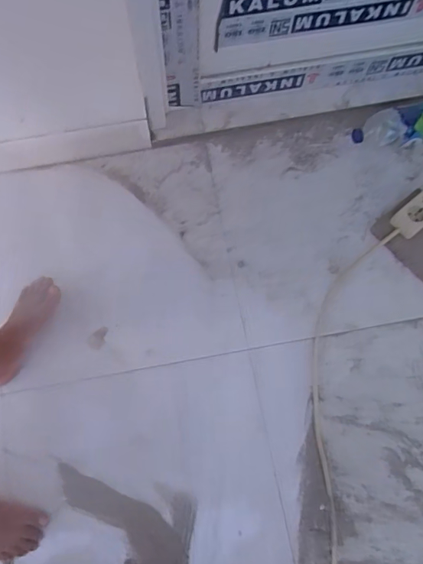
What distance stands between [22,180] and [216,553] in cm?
87.6

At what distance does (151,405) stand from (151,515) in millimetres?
198

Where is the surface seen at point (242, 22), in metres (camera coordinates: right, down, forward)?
(0.056, -0.482, 0.891)

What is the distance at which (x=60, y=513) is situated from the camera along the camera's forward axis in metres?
0.855

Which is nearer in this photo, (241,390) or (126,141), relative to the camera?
(241,390)

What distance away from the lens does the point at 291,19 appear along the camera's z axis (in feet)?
2.970

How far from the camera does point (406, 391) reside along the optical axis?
3.035ft

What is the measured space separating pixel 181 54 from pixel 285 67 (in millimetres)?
232

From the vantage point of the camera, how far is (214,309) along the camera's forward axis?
96.6 centimetres

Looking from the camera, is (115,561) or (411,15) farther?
(411,15)

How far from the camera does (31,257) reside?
112.8cm

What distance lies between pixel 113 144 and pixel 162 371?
0.509 m

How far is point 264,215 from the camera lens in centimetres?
102.7

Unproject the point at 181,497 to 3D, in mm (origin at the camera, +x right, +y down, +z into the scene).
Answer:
(-56, 402, 870)

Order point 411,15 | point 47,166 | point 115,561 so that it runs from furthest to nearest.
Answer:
point 47,166, point 411,15, point 115,561

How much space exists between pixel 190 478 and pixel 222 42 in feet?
2.744

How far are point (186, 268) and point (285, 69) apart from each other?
47.2 centimetres

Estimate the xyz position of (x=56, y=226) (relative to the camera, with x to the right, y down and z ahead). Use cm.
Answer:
(-36.4, -13.0, 109.7)

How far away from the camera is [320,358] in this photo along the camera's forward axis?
94.1 cm

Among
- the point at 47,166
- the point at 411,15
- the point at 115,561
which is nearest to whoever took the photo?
the point at 115,561

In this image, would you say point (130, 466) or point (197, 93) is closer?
point (130, 466)

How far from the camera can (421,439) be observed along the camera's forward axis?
0.898 meters

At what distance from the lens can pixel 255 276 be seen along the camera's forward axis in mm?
988
